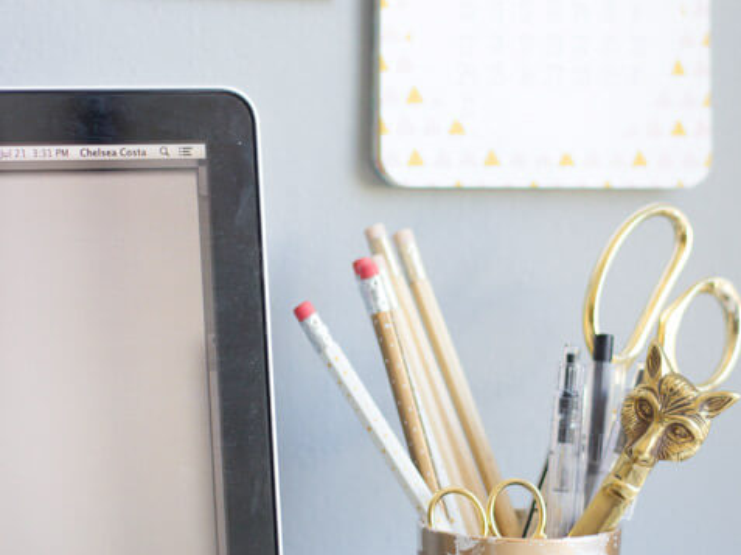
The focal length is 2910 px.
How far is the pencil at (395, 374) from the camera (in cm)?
101.9
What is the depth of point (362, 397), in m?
1.016
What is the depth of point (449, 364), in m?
1.052
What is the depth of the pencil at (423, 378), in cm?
104.5
